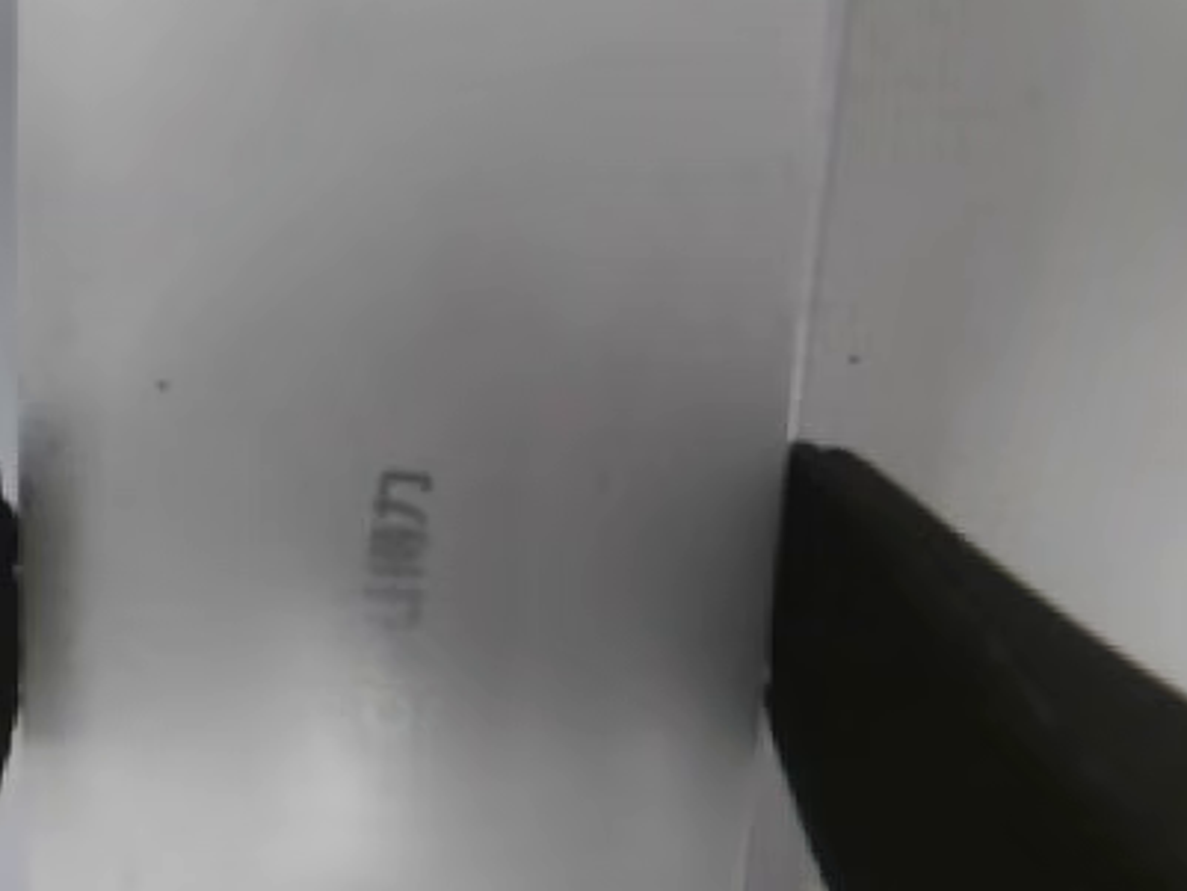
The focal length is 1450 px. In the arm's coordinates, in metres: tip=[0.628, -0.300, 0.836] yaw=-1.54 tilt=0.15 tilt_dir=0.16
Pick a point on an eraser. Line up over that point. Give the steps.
Eraser: pixel (412, 365)
Going straight down, the gripper lands at: (389, 556)
Gap right in the picture ≈ 0.002 m
Gap up in the picture ≈ 0.021 m
Picture right, in the arm's axes = (cos(yaw), sin(yaw)) = (cos(-1.54), sin(-1.54)) = (0.031, -1.000)
Picture up, in the arm's axes = (-sin(yaw), cos(yaw)) = (1.000, 0.031)
Move = gap right · picture right + gap up · picture up = 0.002 · (0.031, -1.000) + 0.021 · (1.000, 0.031) = (0.021, -0.001) m
Goal = tip + move = (0.628, -0.300) + (0.021, -0.001) = (0.649, -0.301) m
Distance to move = √(0.021² + (-0.001)²) = 0.021 m
Lined up already (within 0.02 m)? 0.021 ≥ 0.02, so no
